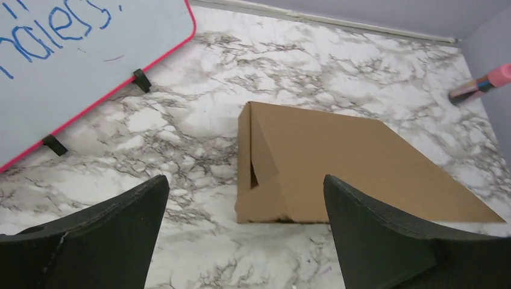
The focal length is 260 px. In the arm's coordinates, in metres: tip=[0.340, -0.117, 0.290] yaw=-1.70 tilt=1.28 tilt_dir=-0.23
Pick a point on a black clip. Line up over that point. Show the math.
Black clip: at (141, 80)
Going straight down, the gripper lands at: (196, 226)
Gap right in the picture ≈ -0.105 m
Gap up in the picture ≈ 0.210 m
Picture right, in the arm's axes = (cos(yaw), sin(yaw)) = (cos(-1.70), sin(-1.70)) = (-0.129, -0.992)
Picture up, in the arm's axes = (-sin(yaw), cos(yaw)) = (0.992, -0.129)
Move = gap right * picture right + gap up * picture up = -0.105 * (-0.129, -0.992) + 0.210 * (0.992, -0.129) = (0.222, 0.077) m
Goal = tip + move = (0.340, -0.117) + (0.222, 0.077) = (0.562, -0.040) m
Distance to move = sqrt(0.222^2 + 0.077^2) = 0.235 m
Lined up already (within 0.02 m)? 0.235 >= 0.02, so no
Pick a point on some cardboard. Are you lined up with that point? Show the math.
Cardboard: at (300, 144)
Going straight down, the gripper lands at: (196, 226)
Gap right in the picture ≈ 0.107 m
Gap up in the picture ≈ 0.086 m
Picture right, in the arm's axes = (cos(yaw), sin(yaw)) = (cos(-1.70), sin(-1.70)) = (-0.129, -0.992)
Picture up, in the arm's axes = (-sin(yaw), cos(yaw)) = (0.992, -0.129)
Move = gap right * picture right + gap up * picture up = 0.107 * (-0.129, -0.992) + 0.086 * (0.992, -0.129) = (0.072, -0.117) m
Goal = tip + move = (0.340, -0.117) + (0.072, -0.117) = (0.412, -0.234) m
Distance to move = sqrt(0.072^2 + (-0.117)^2) = 0.137 m
Lined up (within 0.02 m)? 0.137 >= 0.02, so no
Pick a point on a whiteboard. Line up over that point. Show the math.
Whiteboard: at (77, 43)
Going straight down, the gripper lands at: (196, 226)
Gap right in the picture ≈ -0.178 m
Gap up in the picture ≈ 0.214 m
Picture right, in the arm's axes = (cos(yaw), sin(yaw)) = (cos(-1.70), sin(-1.70)) = (-0.129, -0.992)
Picture up, in the arm's axes = (-sin(yaw), cos(yaw)) = (0.992, -0.129)
Move = gap right * picture right + gap up * picture up = -0.178 * (-0.129, -0.992) + 0.214 * (0.992, -0.129) = (0.235, 0.149) m
Goal = tip + move = (0.340, -0.117) + (0.235, 0.149) = (0.575, 0.032) m
Distance to move = sqrt(0.235^2 + 0.149^2) = 0.278 m
Lined up already (within 0.02 m)? 0.278 >= 0.02, so no
